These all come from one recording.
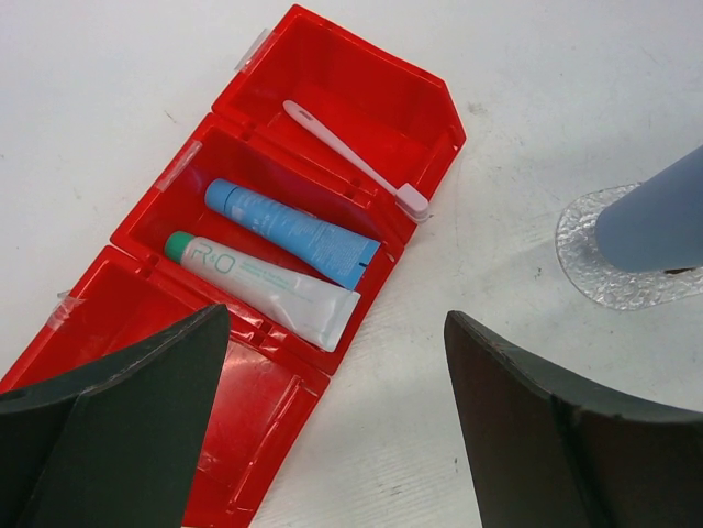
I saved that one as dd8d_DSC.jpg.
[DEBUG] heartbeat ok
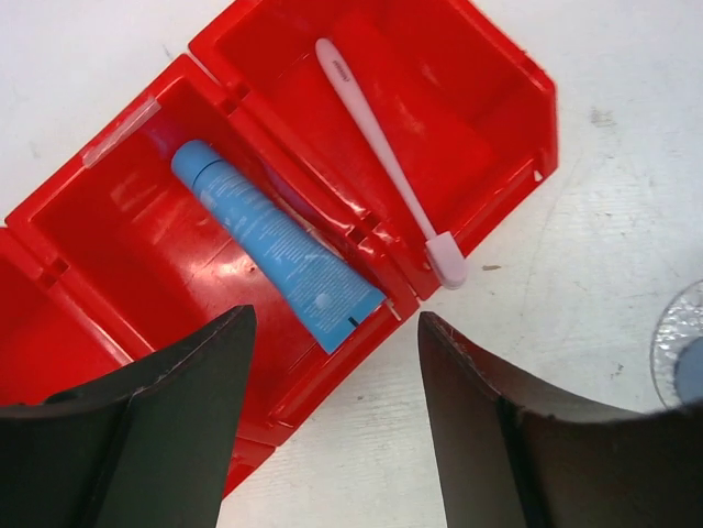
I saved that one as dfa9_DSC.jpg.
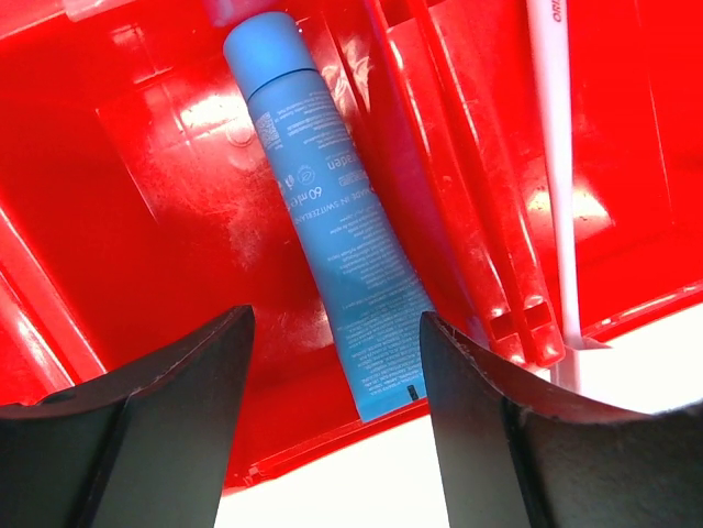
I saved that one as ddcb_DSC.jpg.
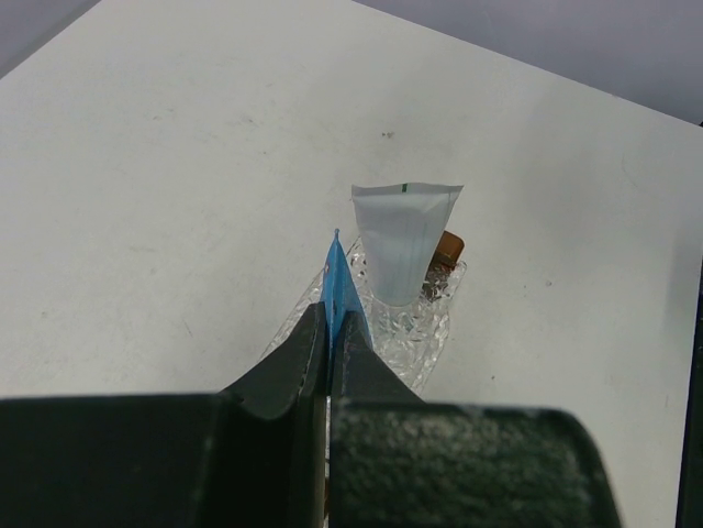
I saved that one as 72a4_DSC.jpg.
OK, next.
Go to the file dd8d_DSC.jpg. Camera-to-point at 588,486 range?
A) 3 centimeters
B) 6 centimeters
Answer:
B
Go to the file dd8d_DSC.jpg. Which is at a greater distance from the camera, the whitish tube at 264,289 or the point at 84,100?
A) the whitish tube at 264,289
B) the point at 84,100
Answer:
B
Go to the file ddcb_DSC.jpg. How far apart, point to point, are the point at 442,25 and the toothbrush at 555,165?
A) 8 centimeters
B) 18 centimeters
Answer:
A
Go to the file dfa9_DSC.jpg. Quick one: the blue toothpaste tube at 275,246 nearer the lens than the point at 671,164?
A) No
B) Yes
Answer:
B
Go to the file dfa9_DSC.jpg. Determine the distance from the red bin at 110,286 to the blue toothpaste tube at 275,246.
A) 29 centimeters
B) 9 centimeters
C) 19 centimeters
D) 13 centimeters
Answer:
B
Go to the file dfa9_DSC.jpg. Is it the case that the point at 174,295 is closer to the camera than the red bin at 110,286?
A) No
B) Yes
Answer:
A
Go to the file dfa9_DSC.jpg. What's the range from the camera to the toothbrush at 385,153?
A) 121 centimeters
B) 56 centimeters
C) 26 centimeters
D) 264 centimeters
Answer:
C
